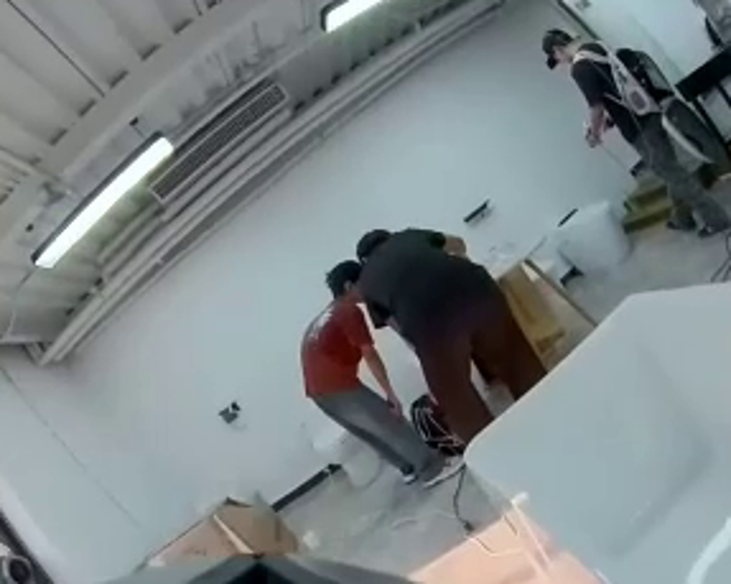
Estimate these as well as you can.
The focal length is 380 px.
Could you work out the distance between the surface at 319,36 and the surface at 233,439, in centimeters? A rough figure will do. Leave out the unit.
310

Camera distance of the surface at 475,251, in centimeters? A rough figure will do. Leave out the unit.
340

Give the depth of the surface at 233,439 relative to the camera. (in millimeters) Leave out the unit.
2878

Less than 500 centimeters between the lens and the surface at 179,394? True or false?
True

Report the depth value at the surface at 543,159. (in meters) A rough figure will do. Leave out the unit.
3.60

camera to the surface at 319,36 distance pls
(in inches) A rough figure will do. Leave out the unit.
98

